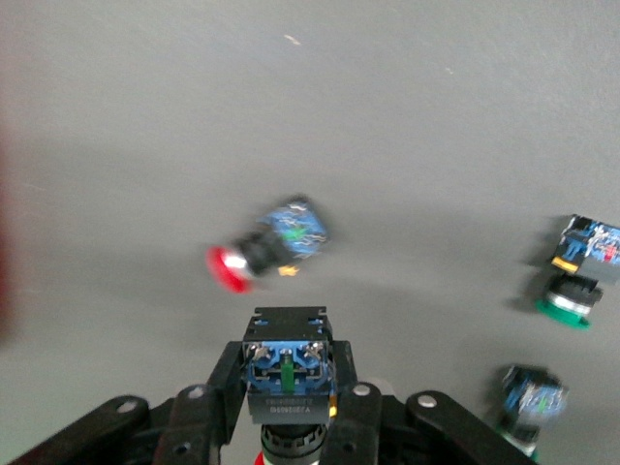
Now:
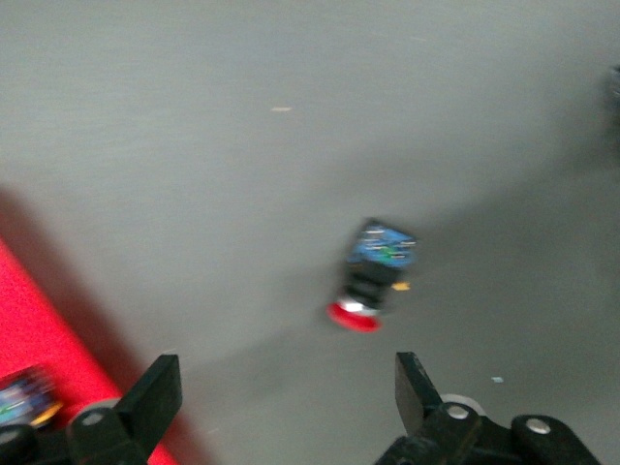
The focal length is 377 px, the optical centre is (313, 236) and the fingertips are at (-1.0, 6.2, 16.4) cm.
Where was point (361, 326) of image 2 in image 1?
[227, 283]
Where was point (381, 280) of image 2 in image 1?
[277, 254]
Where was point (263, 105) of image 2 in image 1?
[282, 28]
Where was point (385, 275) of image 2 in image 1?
[280, 250]
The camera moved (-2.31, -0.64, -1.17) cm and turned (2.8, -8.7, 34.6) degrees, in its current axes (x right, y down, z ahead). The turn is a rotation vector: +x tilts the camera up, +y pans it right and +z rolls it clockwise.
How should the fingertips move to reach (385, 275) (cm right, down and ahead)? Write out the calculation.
In image 1: (280, 250)
Lens distortion: small
Corrected for the turn = (280, 250) rotated by (-2.8, 8.7, -34.6) degrees = (353, 267)
Disparity in x = 353 − 385 = -32 px
Pixels from centre = 353 − 313 = 40 px
Depth = (focal length × move right − pixels from centre × move ahead) ÷ disparity = (377 × (-2.31) − 40 × (-1.17)) ÷ (-32) = (-870.87 − (-46.8)) ÷ (-32) = -824.07 ÷ (-32) = 25.8 cm
Right of the camera = (x − centre x) × depth ÷ focal length = (385 − 313) × 25.8 ÷ 377 = 4.9 cm
Down from the camera = (y − centre y) × depth ÷ focal length = (275 − 236) × 25.8 ÷ 377 = 2.7 cm
Offset = (right, down, depth) − fingertips = (4.9, 2.7, 25.8) − (-1.0, 6.2, 16.4) = (5.9, -3.5, 9.4) cm
Between the fingers? no
